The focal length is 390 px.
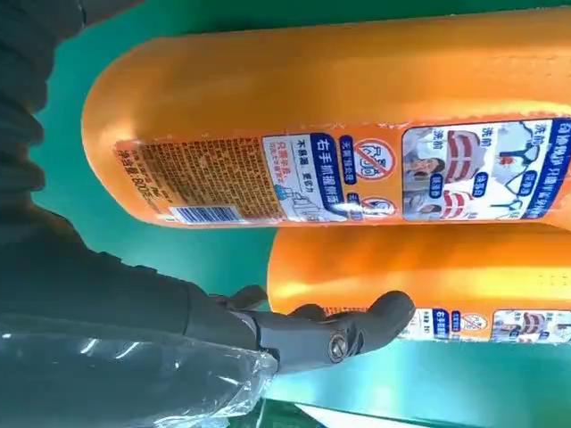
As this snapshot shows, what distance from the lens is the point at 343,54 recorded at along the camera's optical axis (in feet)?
0.448

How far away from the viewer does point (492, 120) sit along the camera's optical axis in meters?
0.126

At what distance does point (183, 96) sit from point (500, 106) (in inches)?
4.57

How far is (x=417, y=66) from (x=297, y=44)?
45mm

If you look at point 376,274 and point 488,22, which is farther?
point 376,274

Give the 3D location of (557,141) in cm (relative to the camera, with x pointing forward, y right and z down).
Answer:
(12.5, 9.3, -2.5)

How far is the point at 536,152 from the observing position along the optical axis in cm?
12.9

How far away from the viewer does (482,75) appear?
0.408 ft

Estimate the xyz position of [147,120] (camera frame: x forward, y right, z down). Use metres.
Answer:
(0.159, -0.055, -0.038)

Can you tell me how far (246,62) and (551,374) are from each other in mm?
430

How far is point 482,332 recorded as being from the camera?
0.201 metres

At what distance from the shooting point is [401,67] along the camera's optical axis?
13.1 centimetres

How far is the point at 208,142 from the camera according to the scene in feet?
0.509

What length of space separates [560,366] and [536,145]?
33.6 centimetres

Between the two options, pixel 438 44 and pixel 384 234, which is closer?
pixel 438 44

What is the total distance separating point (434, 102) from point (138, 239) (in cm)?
29.3

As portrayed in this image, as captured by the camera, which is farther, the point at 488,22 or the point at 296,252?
the point at 296,252

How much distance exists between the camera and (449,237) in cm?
19.7

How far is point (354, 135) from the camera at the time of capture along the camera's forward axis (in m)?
0.140

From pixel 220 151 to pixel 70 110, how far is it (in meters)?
0.140

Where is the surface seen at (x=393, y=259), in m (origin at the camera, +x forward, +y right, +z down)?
(0.202, 0.057, 0.025)
